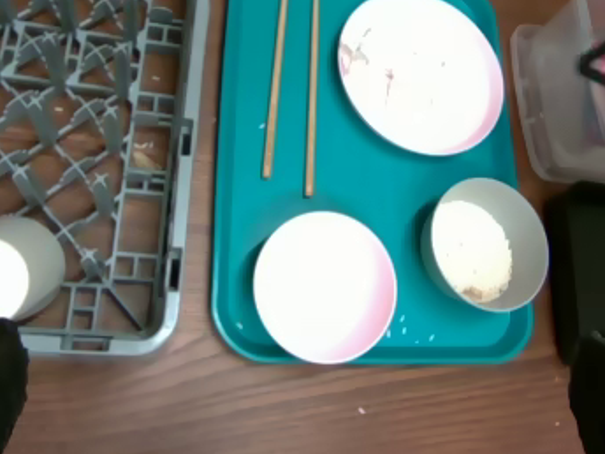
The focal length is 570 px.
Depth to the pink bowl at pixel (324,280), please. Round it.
Roughly 48 cm.
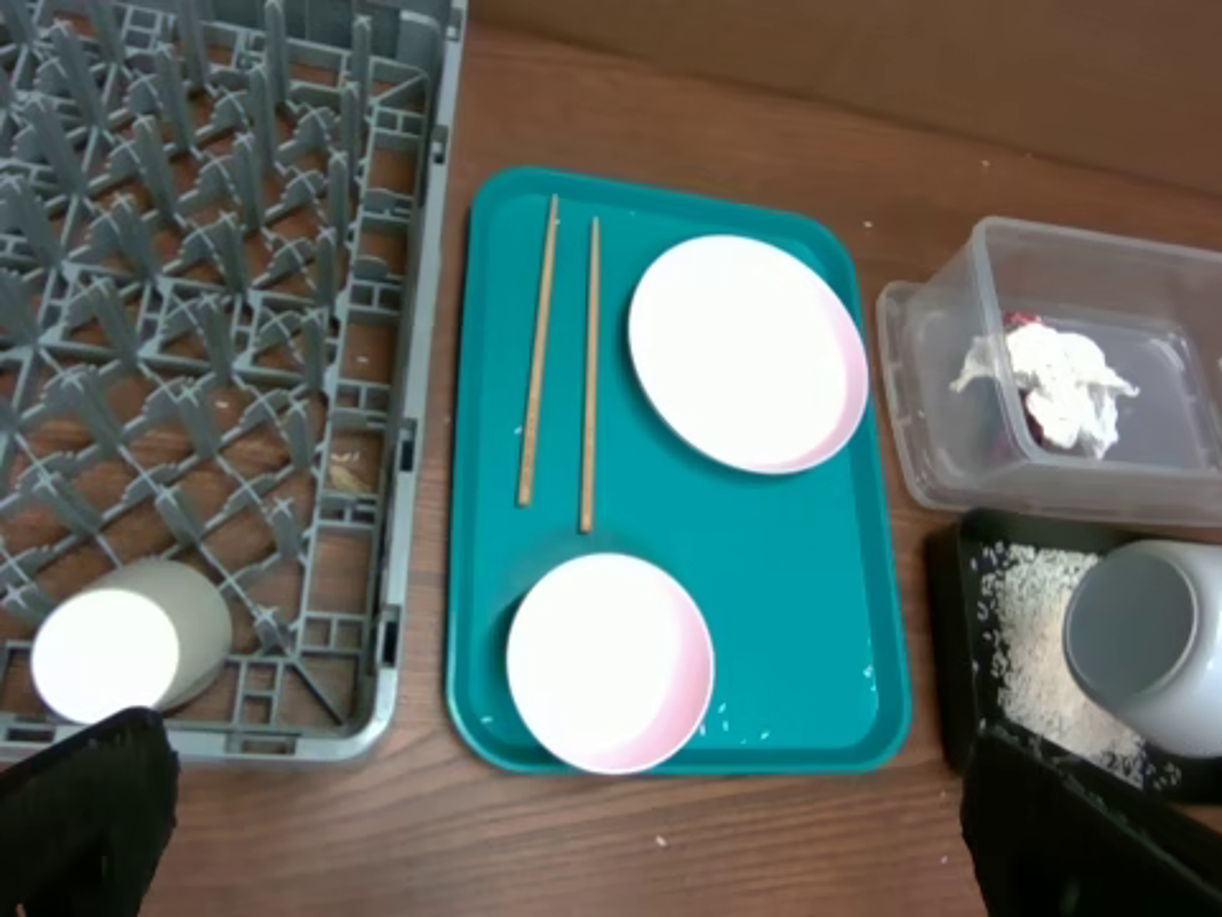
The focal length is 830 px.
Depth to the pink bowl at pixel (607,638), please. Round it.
Roughly 48 cm.
